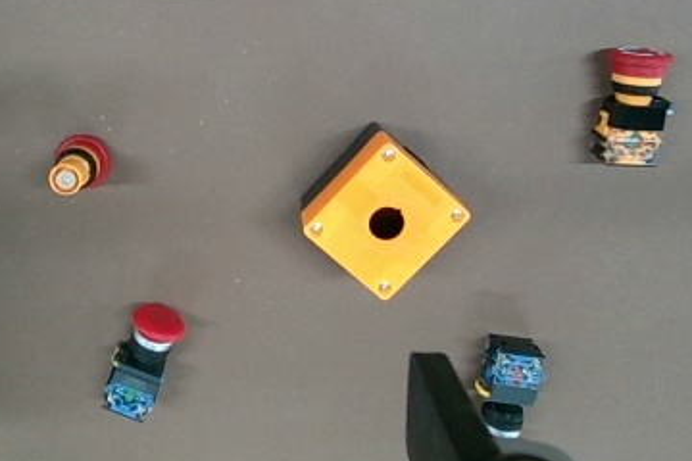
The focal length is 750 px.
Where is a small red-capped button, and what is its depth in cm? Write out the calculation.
Location: (158, 321)
Edge pixels: (135, 323), (183, 323)
Size in the image = 183 - 135 = 48 px
Physical size ~ 3.5 cm
Depth = focal length * physical size / size in the image = 750 * 3.5 / 48 = 54.7 cm
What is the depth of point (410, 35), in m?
0.49
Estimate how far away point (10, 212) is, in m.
0.53
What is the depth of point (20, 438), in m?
0.57
